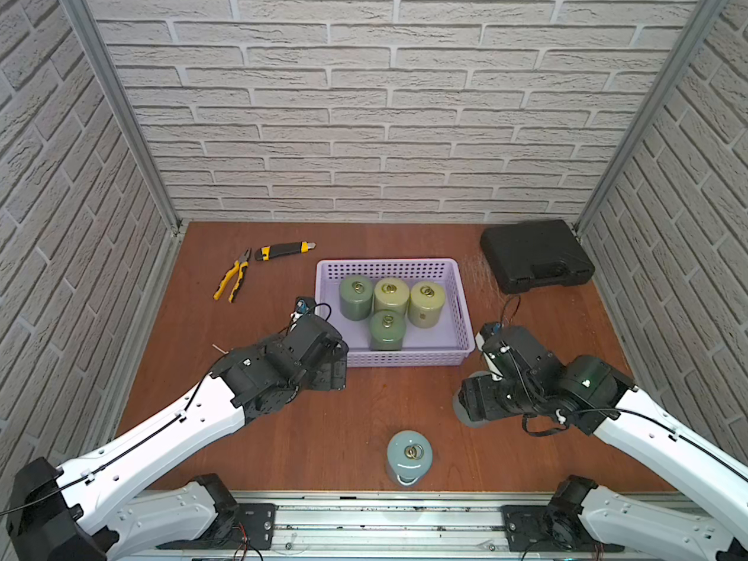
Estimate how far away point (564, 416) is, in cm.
51.1
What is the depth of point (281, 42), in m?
0.87
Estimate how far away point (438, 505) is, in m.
0.80
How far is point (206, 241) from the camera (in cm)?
119.7
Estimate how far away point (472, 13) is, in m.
0.83
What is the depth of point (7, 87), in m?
0.67
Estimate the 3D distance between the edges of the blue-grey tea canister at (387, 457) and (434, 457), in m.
0.08
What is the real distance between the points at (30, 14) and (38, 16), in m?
0.02
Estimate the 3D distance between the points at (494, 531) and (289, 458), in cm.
39.8
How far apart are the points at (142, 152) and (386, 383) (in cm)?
80.4
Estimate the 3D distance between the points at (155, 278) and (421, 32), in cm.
89.1
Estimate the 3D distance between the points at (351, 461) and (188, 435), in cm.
45.4
